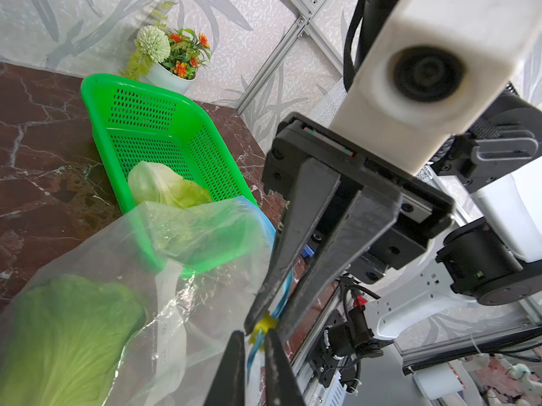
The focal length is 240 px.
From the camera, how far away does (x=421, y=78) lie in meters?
0.076

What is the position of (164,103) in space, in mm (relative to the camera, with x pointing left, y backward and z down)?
(237, -521, -205)

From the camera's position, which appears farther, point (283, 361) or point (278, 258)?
point (278, 258)

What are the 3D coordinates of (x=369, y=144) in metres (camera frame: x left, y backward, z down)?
(-0.052, -0.132, -0.029)

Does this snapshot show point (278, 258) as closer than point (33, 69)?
Yes

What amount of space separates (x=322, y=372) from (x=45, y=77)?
31.05 inches

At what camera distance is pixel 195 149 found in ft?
1.920

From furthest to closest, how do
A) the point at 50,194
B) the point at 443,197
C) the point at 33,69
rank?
the point at 33,69 > the point at 50,194 > the point at 443,197

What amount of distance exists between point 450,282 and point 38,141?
2.226 ft

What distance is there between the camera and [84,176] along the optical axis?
393mm

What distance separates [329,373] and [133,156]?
0.602 meters

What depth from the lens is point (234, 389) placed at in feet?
0.212

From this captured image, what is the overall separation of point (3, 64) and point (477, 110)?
65.0 cm

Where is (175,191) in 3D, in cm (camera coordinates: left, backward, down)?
(15.6, -38.2, -1.7)

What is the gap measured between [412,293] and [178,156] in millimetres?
550

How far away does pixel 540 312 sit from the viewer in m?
0.623

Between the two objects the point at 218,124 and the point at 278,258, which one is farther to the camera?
the point at 218,124

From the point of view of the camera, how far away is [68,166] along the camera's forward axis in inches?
15.03

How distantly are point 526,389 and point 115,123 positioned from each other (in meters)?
1.746

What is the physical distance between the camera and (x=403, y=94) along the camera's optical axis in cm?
8.2

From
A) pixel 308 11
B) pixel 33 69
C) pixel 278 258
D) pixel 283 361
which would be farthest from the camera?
pixel 308 11

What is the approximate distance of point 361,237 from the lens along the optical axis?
112 millimetres

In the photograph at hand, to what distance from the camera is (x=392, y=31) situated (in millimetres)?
66
